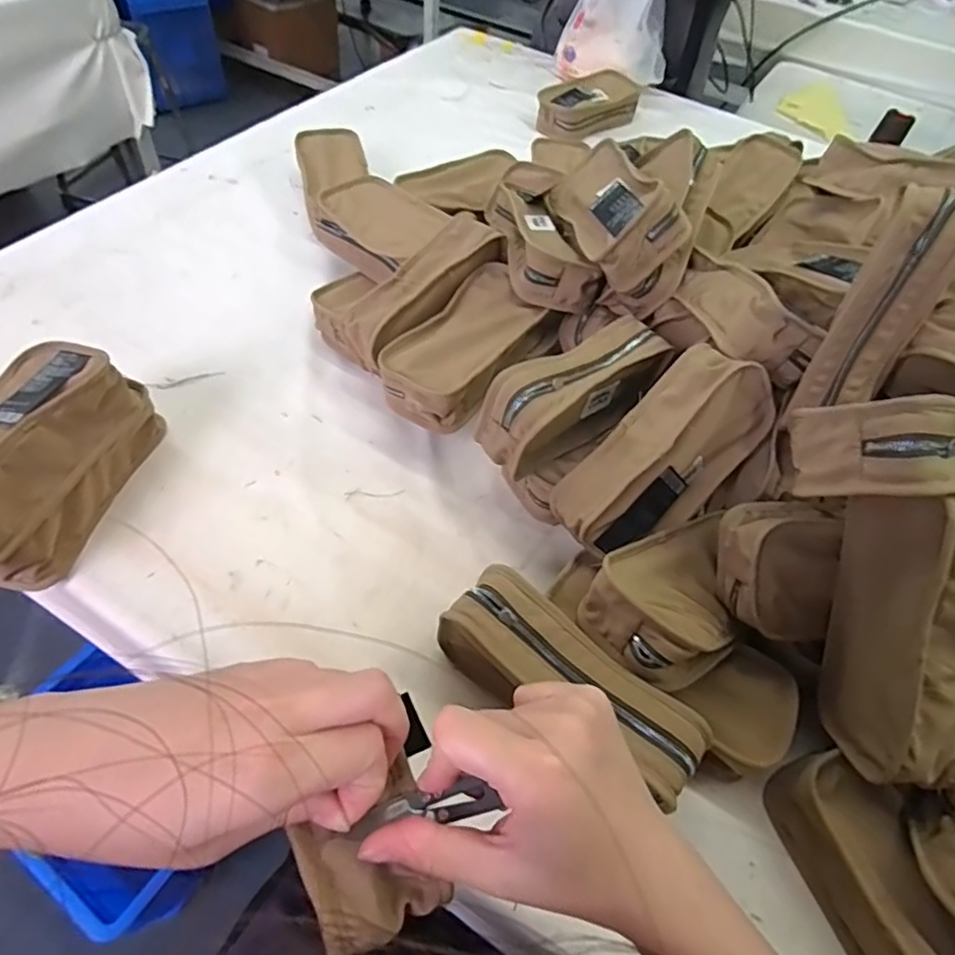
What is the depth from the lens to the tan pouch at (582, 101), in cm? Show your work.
Edge pixels: (536, 120), (642, 91)
Real span across the line of sight ≈ 18.7 cm
Apparent span = √((642 - 536)² + (120 - 91)²) = 110 px
Focal length ≈ 590 px
Distance from the camera = focal length × real span / apparent span = 590 × 18.7 / 110 = 100.3 cm
